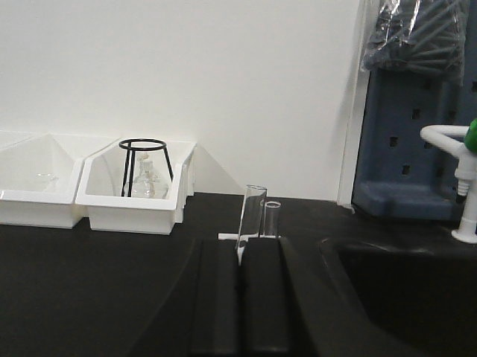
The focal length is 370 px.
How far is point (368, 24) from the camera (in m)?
0.704
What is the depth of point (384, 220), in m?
0.699
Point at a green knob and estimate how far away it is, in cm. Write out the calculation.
Location: (471, 137)
Edges: (470, 123), (470, 151)
Span in pixels = 151 - 123 = 28 px
True span ~ 3.3 cm
Distance = focal length * true span / span in pixels = 370 * 3.3 / 28 = 43.6 cm
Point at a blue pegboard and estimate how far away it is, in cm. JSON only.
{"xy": [405, 180], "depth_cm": 75.8}
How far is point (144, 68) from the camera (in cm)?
73.9
